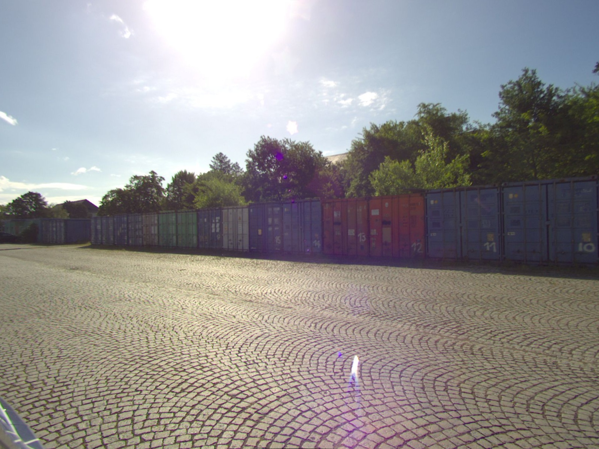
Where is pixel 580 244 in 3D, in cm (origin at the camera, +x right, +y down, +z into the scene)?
(824, 58, 1100)

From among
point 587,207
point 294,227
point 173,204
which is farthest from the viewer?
point 173,204

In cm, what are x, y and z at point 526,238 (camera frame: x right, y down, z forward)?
(717, 41, 1186)

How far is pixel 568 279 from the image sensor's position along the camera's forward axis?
9.39 metres

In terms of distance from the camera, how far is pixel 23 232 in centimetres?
4650

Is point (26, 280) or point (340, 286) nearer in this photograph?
point (340, 286)

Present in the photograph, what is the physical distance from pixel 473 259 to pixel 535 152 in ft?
66.3

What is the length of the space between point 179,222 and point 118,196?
60817 mm

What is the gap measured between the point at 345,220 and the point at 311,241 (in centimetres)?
209

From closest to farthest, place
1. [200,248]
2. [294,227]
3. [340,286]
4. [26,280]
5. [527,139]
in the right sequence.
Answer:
[340,286] → [26,280] → [294,227] → [200,248] → [527,139]

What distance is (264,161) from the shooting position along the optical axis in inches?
1844

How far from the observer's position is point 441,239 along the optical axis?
13.7 metres

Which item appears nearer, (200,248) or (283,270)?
(283,270)

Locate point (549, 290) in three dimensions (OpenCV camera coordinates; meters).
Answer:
(5.34, 1.37, 8.01)

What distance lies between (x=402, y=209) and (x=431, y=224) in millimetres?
1256

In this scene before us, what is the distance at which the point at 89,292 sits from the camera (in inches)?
371

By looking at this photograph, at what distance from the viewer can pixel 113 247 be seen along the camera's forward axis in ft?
103

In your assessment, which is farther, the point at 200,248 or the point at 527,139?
the point at 527,139

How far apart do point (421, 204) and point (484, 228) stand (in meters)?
2.35

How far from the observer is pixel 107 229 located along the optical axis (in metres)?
32.4

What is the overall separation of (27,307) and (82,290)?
236cm

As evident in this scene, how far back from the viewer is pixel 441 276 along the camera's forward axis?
10.5 meters

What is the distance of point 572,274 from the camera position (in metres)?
10.1
